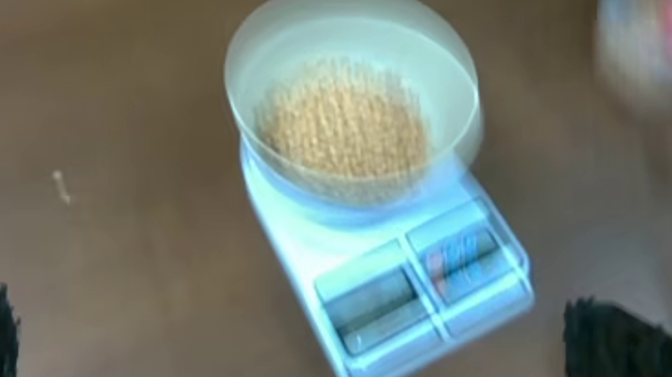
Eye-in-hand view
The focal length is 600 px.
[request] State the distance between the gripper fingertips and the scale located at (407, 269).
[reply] 32 centimeters
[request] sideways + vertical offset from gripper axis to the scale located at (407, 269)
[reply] 7 centimeters right and 20 centimeters down
